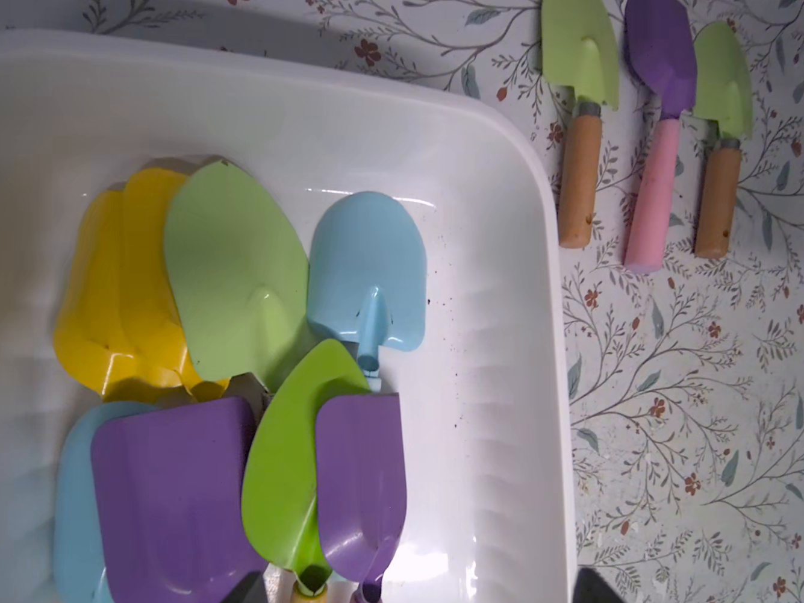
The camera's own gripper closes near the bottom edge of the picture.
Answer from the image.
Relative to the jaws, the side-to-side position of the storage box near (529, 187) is 5.5cm right.
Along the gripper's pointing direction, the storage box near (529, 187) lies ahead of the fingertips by 15.3cm.
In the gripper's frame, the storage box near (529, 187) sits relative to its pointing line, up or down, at 6.9cm up.
